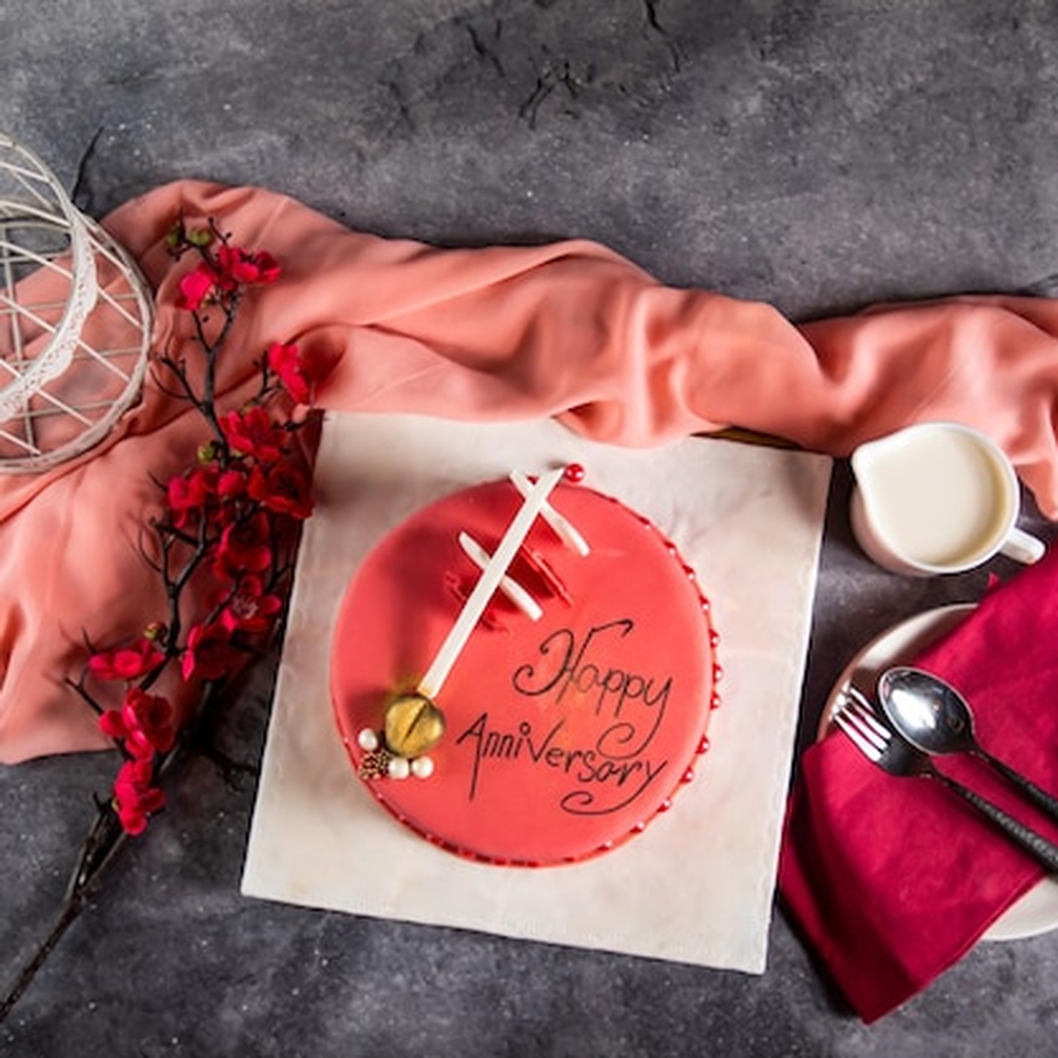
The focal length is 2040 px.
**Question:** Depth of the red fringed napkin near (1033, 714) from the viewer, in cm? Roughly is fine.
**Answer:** 105

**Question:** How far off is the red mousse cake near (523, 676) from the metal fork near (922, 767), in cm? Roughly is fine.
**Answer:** 21

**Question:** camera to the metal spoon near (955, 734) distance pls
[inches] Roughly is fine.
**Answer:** 41

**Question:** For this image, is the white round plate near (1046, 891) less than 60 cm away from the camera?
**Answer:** No.

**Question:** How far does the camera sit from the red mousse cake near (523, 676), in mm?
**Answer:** 1008

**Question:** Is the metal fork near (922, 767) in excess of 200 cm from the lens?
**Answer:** No.

